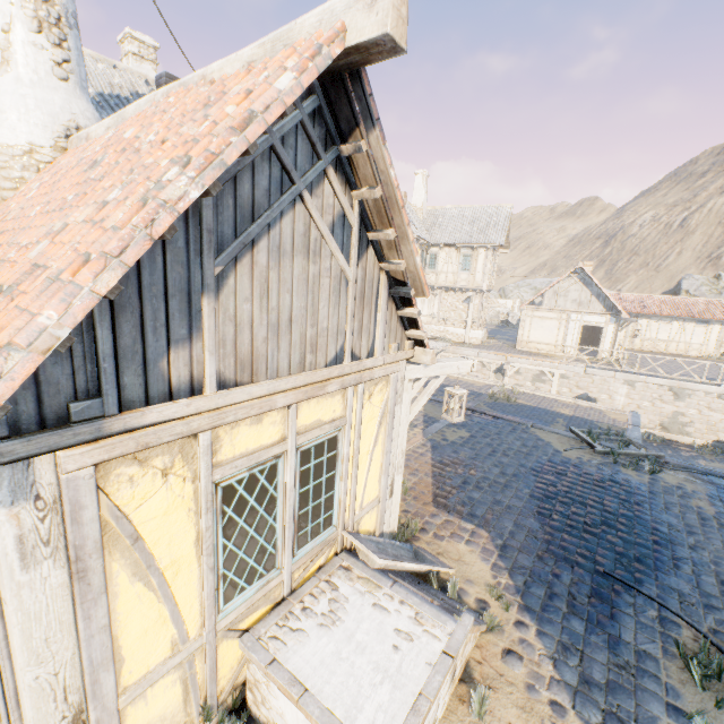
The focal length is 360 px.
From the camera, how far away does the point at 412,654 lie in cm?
328

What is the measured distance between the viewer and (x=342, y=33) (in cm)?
241

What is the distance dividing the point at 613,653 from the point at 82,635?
5.34m

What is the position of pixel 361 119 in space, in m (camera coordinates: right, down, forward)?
(0.00, -2.00, 2.98)

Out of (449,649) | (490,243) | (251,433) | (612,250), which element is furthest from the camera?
(612,250)

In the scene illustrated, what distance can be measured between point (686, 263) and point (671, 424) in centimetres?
5388

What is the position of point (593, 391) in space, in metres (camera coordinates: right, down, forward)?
(13.48, 1.75, 21.09)

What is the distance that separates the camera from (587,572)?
5.41 meters

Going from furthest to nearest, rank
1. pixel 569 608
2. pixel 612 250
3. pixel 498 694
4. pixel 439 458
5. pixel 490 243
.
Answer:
1. pixel 612 250
2. pixel 490 243
3. pixel 439 458
4. pixel 569 608
5. pixel 498 694

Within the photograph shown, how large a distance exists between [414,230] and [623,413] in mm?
15798

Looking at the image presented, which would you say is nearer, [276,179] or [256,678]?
[276,179]

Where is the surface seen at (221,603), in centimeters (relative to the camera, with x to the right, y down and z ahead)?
(-121, 208, 312)

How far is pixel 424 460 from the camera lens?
8.48m

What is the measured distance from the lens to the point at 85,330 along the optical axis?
1.99 m

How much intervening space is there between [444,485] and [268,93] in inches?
281

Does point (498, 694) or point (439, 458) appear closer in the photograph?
point (498, 694)

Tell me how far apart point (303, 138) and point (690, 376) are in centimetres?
2636

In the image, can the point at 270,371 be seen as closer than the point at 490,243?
Yes

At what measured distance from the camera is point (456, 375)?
16.7 meters

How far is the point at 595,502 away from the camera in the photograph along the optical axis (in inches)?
286

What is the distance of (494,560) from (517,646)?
136 cm

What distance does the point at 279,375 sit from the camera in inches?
126

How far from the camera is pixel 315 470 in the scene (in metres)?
3.82
